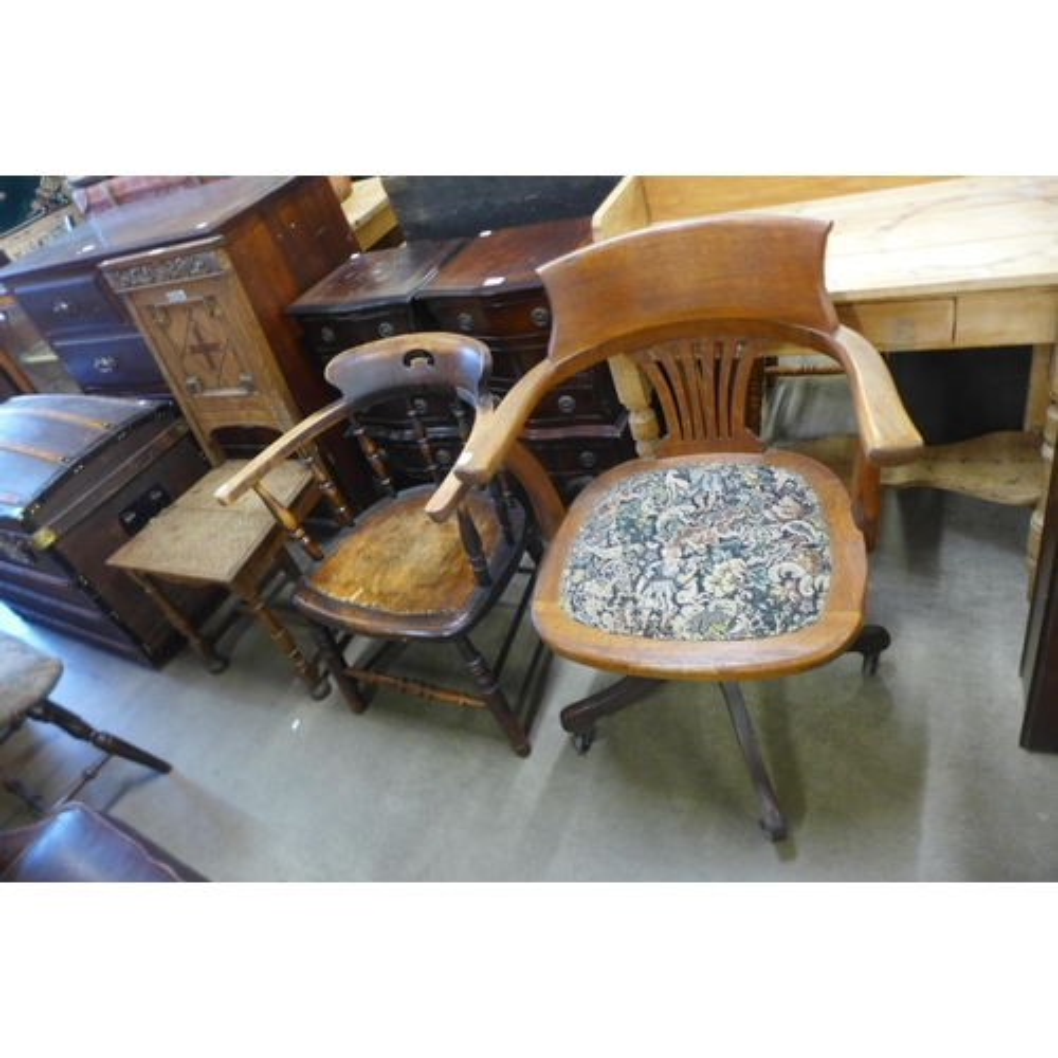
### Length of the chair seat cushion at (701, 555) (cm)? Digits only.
38

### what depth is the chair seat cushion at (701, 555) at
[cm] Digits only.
117

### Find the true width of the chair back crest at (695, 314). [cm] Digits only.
41

